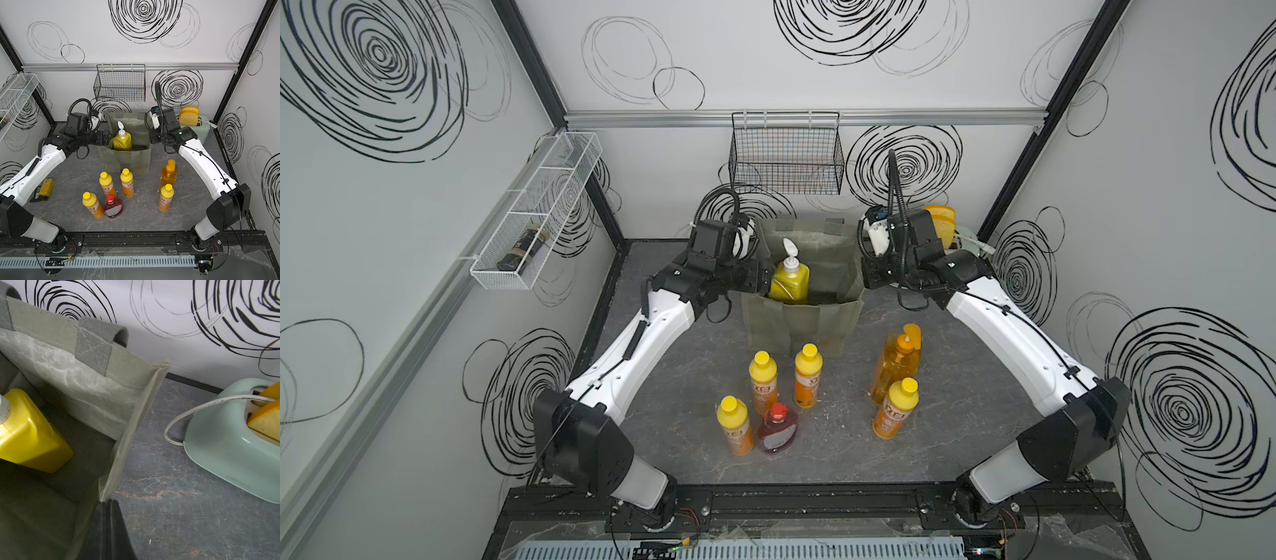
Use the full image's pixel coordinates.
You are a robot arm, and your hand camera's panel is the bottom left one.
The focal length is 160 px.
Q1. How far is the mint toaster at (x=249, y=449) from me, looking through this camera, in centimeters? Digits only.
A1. 27.4

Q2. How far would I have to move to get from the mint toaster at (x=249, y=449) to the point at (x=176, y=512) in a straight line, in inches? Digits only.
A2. 7.4

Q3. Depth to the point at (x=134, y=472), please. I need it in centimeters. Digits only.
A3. 37.3

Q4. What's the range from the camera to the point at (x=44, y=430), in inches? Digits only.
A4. 7.3

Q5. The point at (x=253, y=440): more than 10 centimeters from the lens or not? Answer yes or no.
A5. yes

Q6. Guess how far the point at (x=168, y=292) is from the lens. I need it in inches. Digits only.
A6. 13.9

